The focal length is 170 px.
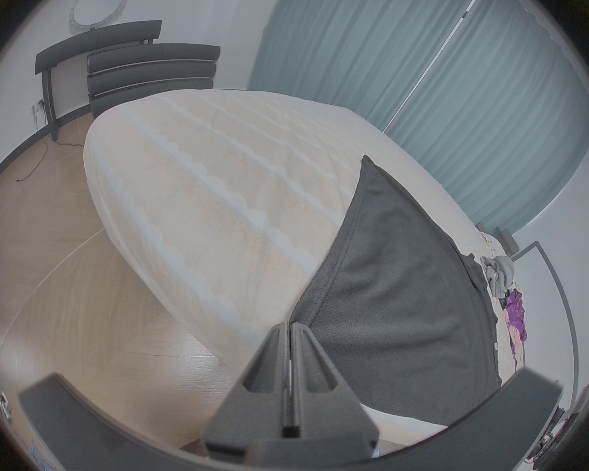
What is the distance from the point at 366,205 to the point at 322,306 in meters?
0.166

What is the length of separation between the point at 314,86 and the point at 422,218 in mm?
1798

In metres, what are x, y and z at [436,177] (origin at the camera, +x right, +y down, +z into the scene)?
(1.297, -0.539, 1.230)

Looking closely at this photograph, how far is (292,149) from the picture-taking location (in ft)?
0.842

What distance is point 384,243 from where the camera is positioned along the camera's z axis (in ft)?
0.622

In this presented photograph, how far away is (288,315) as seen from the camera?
11.9cm

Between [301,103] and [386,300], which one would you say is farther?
[301,103]

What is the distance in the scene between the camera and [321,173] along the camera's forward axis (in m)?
0.247

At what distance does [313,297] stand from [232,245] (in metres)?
0.075

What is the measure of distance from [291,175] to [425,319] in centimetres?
23.3

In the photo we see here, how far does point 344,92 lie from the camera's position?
1253 mm

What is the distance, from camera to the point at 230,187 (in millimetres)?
160

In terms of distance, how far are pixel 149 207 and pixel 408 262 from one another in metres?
0.285

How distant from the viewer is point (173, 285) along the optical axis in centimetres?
11.6

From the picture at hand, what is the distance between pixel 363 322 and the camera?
123 millimetres

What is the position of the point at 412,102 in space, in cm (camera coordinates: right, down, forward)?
(97.1, -110.1, 100.0)

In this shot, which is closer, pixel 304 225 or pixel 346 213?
pixel 304 225

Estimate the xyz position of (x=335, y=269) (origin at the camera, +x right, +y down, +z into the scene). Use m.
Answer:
(0.035, 0.029, 0.141)

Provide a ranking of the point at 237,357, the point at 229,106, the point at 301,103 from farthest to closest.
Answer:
the point at 301,103
the point at 229,106
the point at 237,357

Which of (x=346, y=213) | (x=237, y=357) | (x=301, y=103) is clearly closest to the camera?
(x=237, y=357)

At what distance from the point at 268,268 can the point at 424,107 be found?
5.736 feet

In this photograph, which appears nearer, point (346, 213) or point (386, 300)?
point (386, 300)

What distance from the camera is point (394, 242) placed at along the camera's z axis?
198 millimetres
